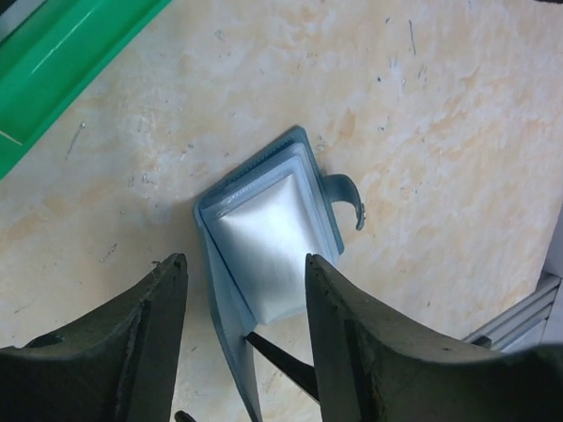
Query: Find the distance between the card holder located at (x=268, y=232) and the green bin located at (x=55, y=70). Round it.
Result: ~14cm
Query: depth of the green bin located at (x=55, y=70)
Round it.
Result: ~12cm
Query: What's the z-distance of the card holder located at (x=268, y=232) from the camera? Round it.
Result: ~23cm
Query: Distance of pixel (x=350, y=188) from camera < 50cm?
Result: yes
Query: Say whether pixel (x=479, y=40) sits closer to the lens than pixel (x=230, y=281) does.
Result: no
Query: How far away from the viewer does pixel (x=250, y=32) sit? Round it.
Result: ~20cm
